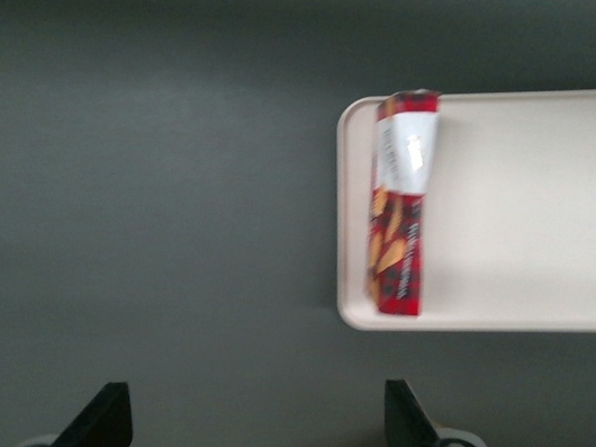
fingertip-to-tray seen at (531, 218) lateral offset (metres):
right: 0.288
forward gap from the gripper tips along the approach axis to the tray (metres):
0.330
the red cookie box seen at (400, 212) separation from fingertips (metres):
0.292
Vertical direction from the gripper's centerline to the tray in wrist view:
up
